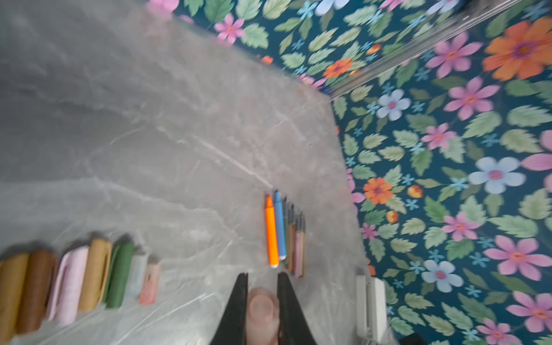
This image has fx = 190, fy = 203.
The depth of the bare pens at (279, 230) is 36.4 centimeters.
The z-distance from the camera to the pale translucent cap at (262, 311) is 6.9 centimeters.
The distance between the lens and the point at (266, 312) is 6.9 centimeters.
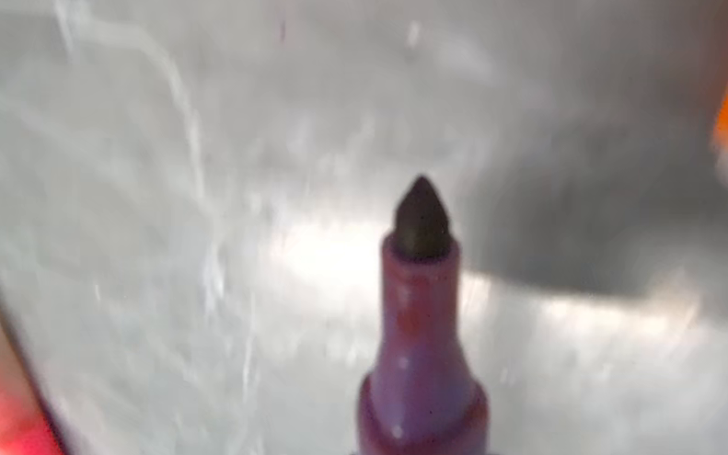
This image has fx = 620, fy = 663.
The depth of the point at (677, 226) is 10.5 centimeters.
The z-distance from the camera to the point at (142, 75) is 13.2 centimeters.
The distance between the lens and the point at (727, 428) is 11.8 centimeters.
